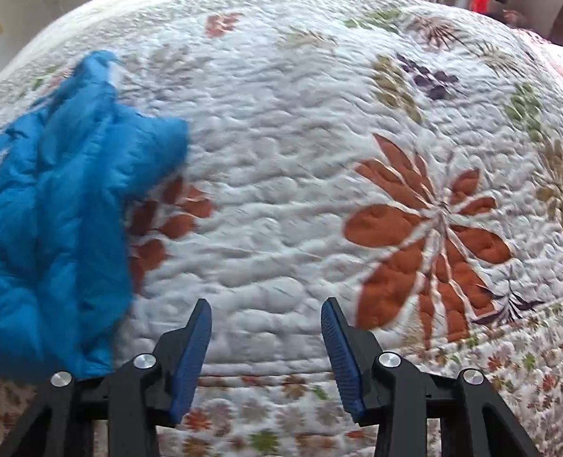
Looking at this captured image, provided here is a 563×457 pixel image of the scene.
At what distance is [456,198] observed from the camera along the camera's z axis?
8.46 inches

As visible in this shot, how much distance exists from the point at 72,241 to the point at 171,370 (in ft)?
0.329

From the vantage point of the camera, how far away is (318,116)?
0.201 meters

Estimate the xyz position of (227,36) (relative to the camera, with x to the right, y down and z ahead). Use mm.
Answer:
(-63, -237, 300)

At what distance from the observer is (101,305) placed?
0.129m

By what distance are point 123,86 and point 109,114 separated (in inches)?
5.27

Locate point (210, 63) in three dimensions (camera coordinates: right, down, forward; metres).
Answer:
(-0.073, -0.175, 0.267)

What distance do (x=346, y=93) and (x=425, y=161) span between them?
8.8 cm

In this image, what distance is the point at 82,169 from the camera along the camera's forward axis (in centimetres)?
13.9

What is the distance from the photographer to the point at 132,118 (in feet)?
0.588

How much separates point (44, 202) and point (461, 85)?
0.392 metres

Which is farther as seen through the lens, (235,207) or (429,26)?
(429,26)

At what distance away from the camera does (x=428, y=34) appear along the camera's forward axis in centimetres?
32.2

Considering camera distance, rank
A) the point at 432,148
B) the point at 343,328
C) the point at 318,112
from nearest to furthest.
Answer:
1. the point at 343,328
2. the point at 318,112
3. the point at 432,148

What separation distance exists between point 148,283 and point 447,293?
0.196 m

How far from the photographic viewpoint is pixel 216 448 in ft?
0.359

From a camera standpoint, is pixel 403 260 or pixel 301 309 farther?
pixel 403 260

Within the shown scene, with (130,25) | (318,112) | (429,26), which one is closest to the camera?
(318,112)

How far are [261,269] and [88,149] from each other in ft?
0.425

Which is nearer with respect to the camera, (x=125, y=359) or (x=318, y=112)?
(x=125, y=359)

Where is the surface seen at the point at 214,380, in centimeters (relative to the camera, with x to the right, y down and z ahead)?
(-3.3, 7.5, 12.9)

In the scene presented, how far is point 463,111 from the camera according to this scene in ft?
0.804

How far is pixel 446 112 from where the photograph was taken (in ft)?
0.822
